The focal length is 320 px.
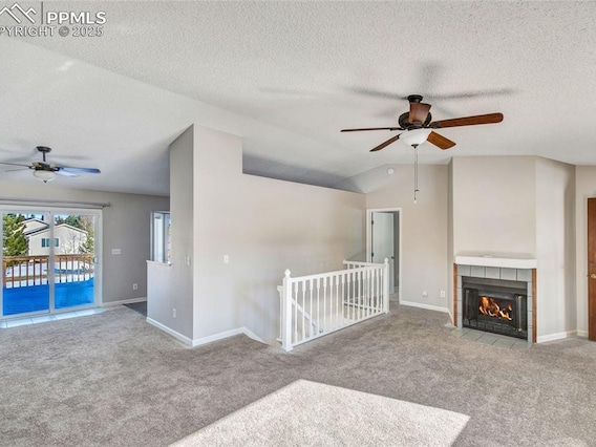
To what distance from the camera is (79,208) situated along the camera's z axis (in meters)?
6.28

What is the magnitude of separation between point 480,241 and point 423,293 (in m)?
1.79

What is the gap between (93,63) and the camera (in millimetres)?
2745

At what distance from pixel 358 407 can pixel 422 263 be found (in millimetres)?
4188

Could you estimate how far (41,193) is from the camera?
5851mm

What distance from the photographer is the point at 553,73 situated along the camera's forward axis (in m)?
2.16

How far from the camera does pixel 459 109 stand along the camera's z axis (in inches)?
119

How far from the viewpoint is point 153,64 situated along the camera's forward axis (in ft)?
8.84

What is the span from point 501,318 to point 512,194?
183 centimetres

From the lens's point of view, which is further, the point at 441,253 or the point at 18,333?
the point at 441,253

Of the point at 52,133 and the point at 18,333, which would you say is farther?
the point at 18,333

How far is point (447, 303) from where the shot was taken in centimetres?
582

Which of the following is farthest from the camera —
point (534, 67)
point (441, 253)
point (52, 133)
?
point (441, 253)

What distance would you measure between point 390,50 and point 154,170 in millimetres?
4591

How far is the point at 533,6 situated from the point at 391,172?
5059 mm

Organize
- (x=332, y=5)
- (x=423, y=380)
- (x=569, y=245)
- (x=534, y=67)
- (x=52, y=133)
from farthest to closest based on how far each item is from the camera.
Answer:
(x=569, y=245)
(x=52, y=133)
(x=423, y=380)
(x=534, y=67)
(x=332, y=5)

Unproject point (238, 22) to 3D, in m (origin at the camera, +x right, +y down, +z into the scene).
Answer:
(-0.37, -1.26, 2.00)

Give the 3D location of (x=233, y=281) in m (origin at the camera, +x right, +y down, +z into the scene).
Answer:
(-0.91, 0.84, 4.57)

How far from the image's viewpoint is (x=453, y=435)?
87.5 inches

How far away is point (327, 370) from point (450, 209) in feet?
12.0

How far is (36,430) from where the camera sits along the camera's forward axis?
2393 mm

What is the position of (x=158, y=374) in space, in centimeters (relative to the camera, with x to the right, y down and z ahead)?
(-141, 153, 327)

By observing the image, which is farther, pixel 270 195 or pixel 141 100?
pixel 270 195
